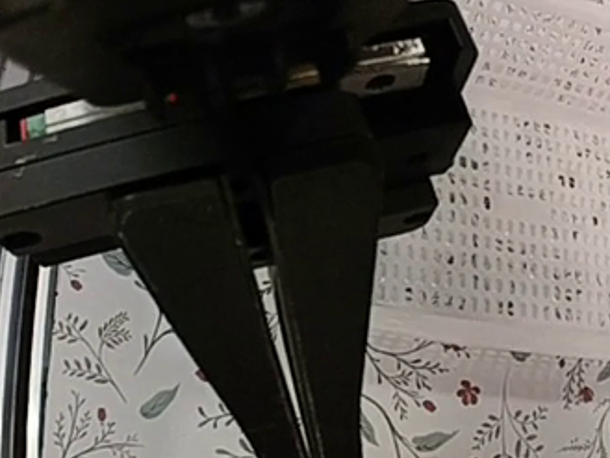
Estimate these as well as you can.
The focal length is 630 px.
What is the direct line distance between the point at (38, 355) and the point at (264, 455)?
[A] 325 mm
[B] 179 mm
[A] 325 mm
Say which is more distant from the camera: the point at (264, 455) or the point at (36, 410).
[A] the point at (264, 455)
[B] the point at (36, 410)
[B] the point at (36, 410)
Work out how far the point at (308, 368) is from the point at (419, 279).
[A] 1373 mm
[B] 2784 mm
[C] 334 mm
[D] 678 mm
[C] 334 mm
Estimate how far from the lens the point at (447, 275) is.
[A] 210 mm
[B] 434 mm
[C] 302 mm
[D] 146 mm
[B] 434 mm
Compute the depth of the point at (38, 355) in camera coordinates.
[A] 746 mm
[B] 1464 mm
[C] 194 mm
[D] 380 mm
[D] 380 mm
